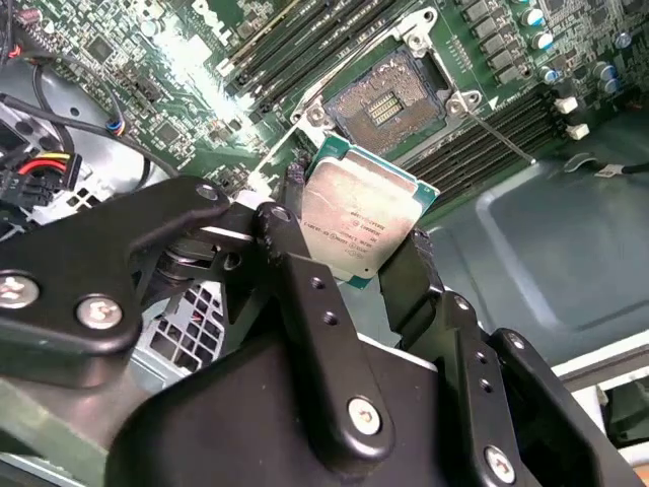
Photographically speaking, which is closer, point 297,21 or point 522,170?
point 297,21

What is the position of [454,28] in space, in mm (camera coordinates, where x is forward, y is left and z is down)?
(224, -74, -120)

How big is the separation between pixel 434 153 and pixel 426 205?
0.430 feet

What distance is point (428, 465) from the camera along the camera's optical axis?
0.226 feet

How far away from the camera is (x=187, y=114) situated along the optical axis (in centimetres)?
25.6

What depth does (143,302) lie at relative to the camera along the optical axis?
0.096 metres

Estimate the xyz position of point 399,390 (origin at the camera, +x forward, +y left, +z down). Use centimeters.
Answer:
(8.1, -1.5, 3.0)

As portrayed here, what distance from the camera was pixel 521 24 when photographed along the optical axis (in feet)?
0.730

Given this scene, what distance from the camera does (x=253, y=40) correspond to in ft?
0.753

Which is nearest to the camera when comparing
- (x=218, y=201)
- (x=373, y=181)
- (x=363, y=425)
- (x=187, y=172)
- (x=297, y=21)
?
(x=363, y=425)

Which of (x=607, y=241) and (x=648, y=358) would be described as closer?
(x=648, y=358)

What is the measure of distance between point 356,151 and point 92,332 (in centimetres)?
10.2

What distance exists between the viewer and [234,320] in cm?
10.7

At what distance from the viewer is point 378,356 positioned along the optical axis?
87mm

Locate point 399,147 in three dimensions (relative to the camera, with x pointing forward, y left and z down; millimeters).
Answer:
(263, -50, -62)

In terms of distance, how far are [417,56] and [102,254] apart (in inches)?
8.46

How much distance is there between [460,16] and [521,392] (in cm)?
20.4

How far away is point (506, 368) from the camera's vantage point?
0.350 feet

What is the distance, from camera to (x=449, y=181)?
0.274 m

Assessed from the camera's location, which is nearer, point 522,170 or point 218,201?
point 218,201

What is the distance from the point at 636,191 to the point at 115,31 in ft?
0.987

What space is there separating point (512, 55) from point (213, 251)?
0.216m

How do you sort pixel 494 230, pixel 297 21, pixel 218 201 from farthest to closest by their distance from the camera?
1. pixel 494 230
2. pixel 297 21
3. pixel 218 201
